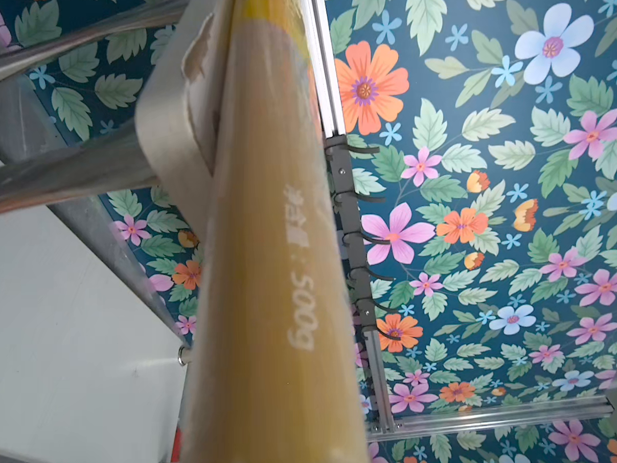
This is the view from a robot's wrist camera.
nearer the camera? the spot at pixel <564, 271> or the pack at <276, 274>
the pack at <276, 274>
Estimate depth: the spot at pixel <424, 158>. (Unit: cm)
around 53.1 centimeters
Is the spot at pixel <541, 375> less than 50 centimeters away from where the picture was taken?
nope
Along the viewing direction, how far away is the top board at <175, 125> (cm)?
around 8.8 centimeters
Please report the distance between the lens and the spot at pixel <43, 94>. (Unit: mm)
around 471 millimeters
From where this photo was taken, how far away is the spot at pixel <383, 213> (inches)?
around 23.2 inches
